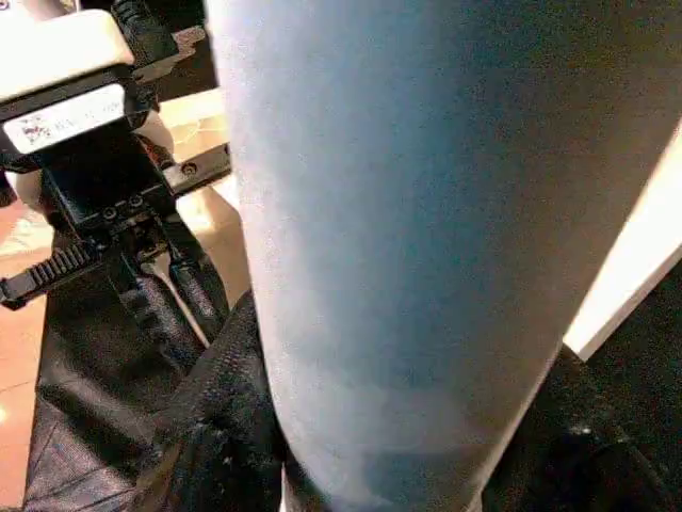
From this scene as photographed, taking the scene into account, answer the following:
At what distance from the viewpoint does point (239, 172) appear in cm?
5.1

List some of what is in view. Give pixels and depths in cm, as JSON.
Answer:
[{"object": "leg", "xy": [425, 235], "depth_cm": 4.4}]

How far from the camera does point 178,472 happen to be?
0.063 m

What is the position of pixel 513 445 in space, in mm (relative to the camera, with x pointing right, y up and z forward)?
(32, -35, 80)

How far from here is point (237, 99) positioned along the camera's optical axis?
0.044 metres

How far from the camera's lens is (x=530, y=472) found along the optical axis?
77 millimetres

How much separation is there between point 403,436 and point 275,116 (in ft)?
0.168

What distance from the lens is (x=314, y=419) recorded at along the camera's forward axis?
7.0 cm

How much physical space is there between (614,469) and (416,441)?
32 mm

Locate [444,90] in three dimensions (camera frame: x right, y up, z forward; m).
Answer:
(0.009, 0.014, 0.036)

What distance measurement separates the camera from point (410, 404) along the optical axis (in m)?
0.061

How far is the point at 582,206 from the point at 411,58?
0.076 feet

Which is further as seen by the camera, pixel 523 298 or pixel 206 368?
pixel 206 368

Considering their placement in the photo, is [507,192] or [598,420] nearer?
[507,192]

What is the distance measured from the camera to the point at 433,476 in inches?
2.94

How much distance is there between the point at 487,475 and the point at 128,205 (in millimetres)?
167

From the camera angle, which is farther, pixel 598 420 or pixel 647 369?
pixel 647 369

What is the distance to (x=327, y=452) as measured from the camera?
0.074 meters
